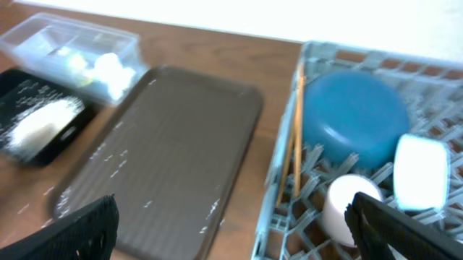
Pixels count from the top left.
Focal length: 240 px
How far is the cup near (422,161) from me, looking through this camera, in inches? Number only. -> 12.7
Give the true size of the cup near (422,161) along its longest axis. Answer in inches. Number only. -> 4.1
